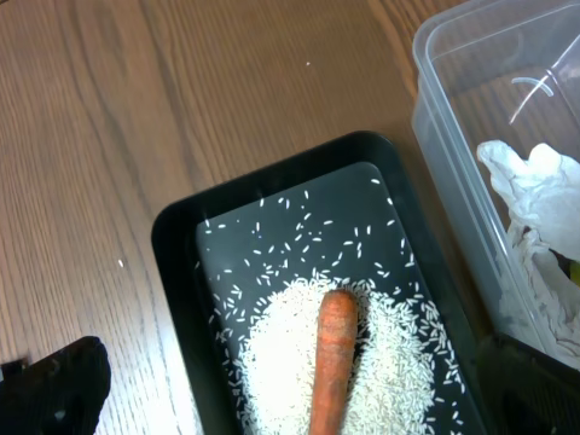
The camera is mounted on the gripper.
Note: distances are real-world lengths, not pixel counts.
Tell me the distance between the spot at 145,278 and the spot at 132,235. Roughly is fine.
40 millimetres

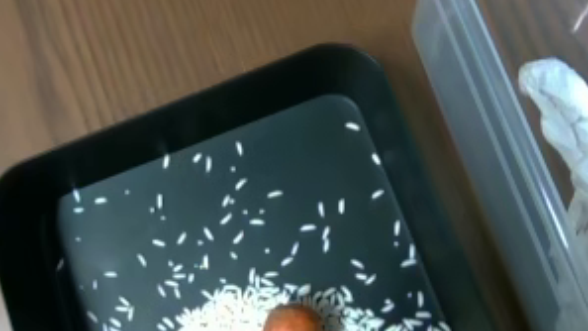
Tell me the distance between the spot at 391,300 and the spot at 135,149. Roughly is fine.
137 millimetres

